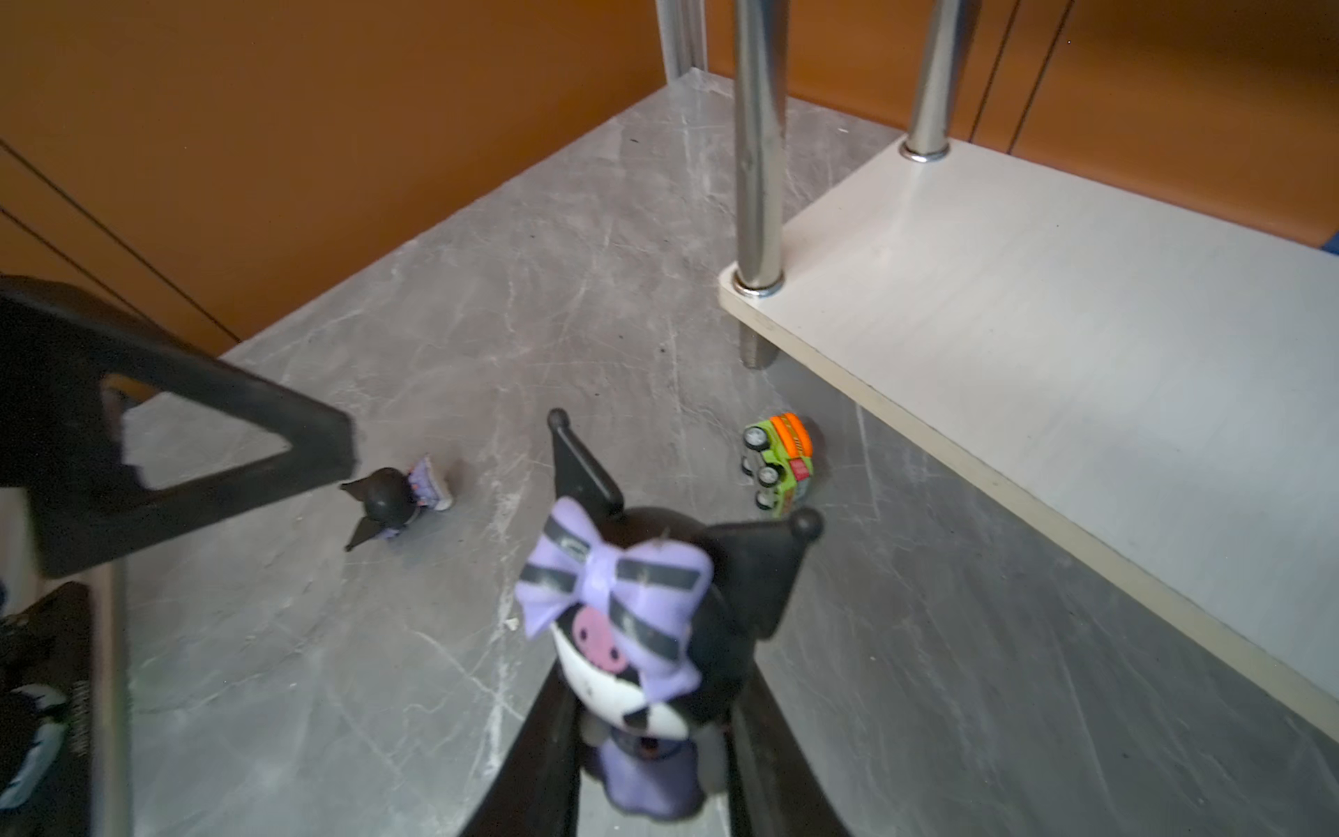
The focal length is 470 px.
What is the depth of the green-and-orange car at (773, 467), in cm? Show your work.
Real size ≈ 3.5 cm
Edges: (751, 476), (812, 453)
Size in pixels = √((812 − 751)² + (476 − 453)²) = 65 px
Distance from the camera = focal length × real size ÷ size in pixels = 470 × 3.5 ÷ 65 = 25.3 cm
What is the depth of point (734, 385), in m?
0.320
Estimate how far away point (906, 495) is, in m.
0.258
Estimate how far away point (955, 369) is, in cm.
22.0
